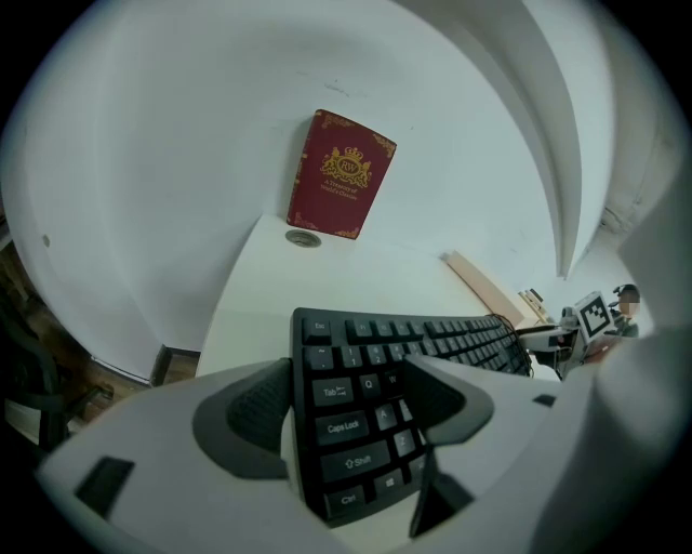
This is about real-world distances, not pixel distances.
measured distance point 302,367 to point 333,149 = 12.6 inches
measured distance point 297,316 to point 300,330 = 0.4 inches
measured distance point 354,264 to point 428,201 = 11.9 inches
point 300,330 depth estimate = 4.2 inches
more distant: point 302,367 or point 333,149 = Point 333,149
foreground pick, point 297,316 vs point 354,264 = Point 297,316
